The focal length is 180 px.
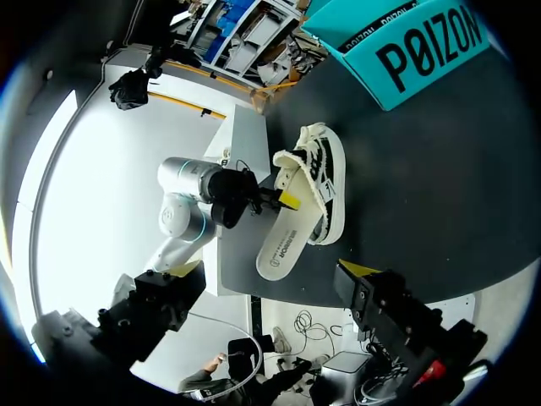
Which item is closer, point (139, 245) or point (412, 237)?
point (412, 237)

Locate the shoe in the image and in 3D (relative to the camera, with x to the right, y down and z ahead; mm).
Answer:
[325,181], at (96, -35, 301)

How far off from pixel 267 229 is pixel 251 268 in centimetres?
14.9

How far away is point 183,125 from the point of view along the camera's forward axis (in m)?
1.679

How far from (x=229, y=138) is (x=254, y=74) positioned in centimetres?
219.2

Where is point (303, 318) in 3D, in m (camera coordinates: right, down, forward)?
(0.256, 0.939, 1.194)

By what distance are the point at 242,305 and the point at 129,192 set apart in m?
1.563

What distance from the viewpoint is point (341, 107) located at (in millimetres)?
361

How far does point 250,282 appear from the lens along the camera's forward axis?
536mm

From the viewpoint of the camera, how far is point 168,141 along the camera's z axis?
5.110ft

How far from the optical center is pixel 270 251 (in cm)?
29.2

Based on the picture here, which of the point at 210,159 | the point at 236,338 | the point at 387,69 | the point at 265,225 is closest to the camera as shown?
the point at 387,69

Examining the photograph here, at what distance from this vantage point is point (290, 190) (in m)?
0.329

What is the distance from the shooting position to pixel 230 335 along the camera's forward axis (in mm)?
1396

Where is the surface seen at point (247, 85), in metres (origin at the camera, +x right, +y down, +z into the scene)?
(-0.350, -1.688, 2.190)

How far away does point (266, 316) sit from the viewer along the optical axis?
1.561 metres

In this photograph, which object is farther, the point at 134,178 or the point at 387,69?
the point at 134,178

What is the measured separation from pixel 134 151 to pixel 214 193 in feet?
5.369
